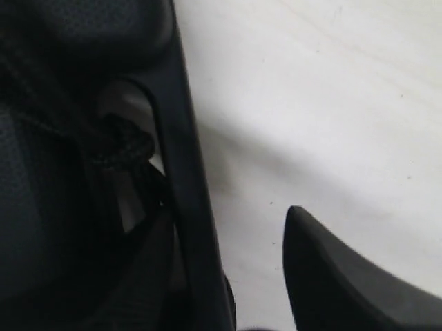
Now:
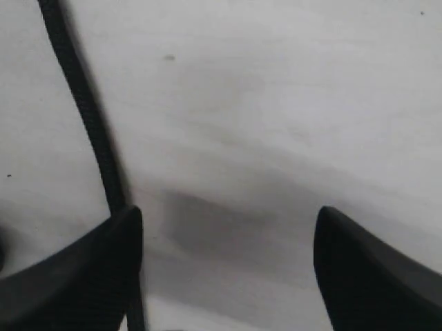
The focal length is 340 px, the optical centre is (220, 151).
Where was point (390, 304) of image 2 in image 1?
on the gripper
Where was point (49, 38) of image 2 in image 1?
out of view
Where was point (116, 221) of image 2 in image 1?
on the gripper
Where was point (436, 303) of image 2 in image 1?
on the gripper
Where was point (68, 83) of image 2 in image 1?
out of view
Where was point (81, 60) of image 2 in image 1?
out of view
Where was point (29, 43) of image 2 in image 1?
out of view
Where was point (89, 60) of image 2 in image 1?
out of view
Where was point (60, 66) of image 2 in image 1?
out of view
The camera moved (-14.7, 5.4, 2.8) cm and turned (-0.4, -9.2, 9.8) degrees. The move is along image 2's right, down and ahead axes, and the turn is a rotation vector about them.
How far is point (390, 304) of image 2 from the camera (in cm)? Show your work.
Match in image 1: it moves with the camera, so can't triangulate
Depth by eye ≈ 6.5 cm
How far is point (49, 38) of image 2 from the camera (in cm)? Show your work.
Match in image 1: out of view, so can't triangulate
Depth by eye ≈ 13.5 cm
